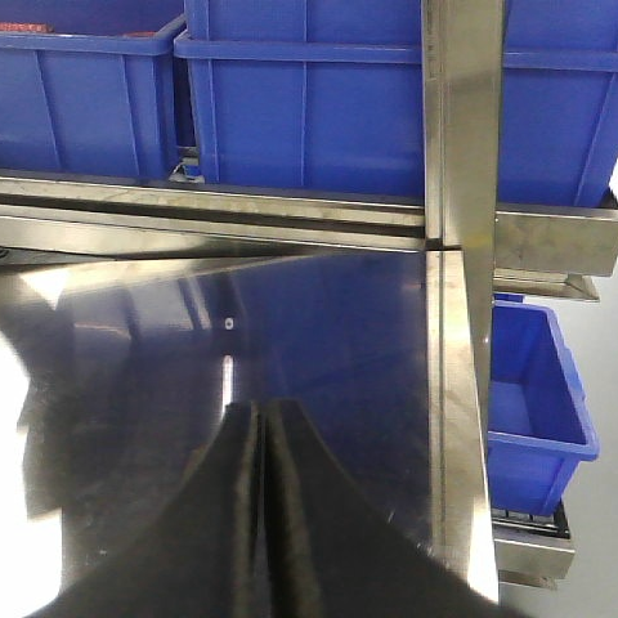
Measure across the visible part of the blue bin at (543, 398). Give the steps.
True size ~ 37.8 cm
Edges: (543, 308), (543, 514)
Size in the image = 514 - 308 = 206 px
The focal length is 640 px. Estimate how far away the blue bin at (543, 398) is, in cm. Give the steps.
Depth = focal length * true size / size in the image = 640 * 37.8 / 206 = 117.4 cm
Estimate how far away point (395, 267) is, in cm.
62.4
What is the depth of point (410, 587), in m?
0.062
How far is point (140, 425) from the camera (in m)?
0.488
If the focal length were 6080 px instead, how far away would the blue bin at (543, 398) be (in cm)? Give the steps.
Depth = focal length * true size / size in the image = 6080 * 37.8 / 206 = 1115.7 cm
